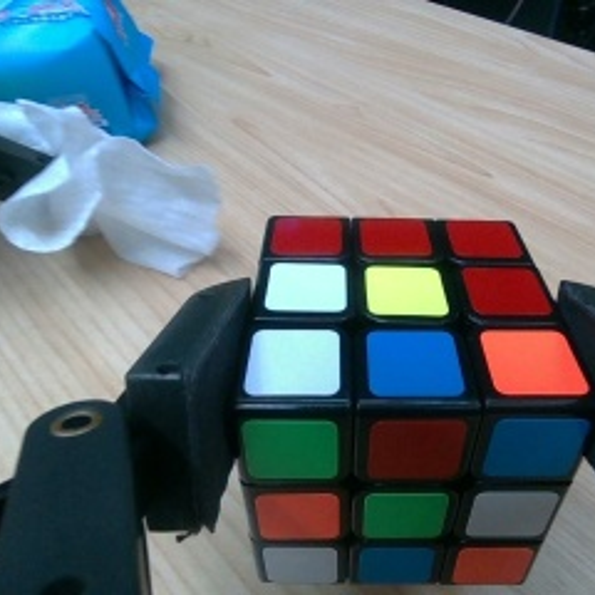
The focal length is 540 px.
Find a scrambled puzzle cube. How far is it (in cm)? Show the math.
Pixel: (417, 402)
Edges: (239, 398), (591, 405)
Size in the image = √((591 - 239)² + (405 - 398)²) = 352 px
Physical size ≈ 4.8 cm
Depth = focal length · physical size / size in the image = 540 · 4.8 / 352 = 7.4 cm
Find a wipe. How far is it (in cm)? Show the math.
Pixel: (107, 189)
Edges: (63, 246), (85, 117)
Size in the image = √((85 - 63)² + (246 - 117)²) = 131 px
Physical size ≈ 4.8 cm
Depth = focal length · physical size / size in the image = 540 · 4.8 / 131 = 19.8 cm
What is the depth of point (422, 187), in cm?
27.1
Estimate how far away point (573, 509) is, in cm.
15.6
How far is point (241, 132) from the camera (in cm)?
31.0
